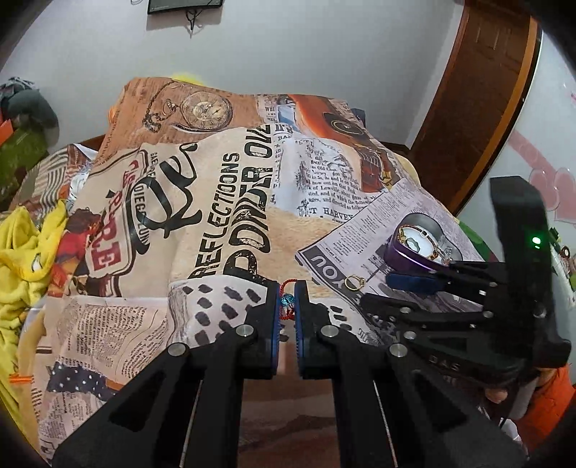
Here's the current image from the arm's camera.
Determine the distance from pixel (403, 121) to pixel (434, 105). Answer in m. 0.380 metres.
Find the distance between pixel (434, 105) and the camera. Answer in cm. 148.4 centimetres.
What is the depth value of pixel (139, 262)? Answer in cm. 18.3 centimetres.
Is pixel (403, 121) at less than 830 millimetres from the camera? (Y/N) N.
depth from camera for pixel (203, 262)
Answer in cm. 16.9 centimetres.
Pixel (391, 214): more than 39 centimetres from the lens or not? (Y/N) N.
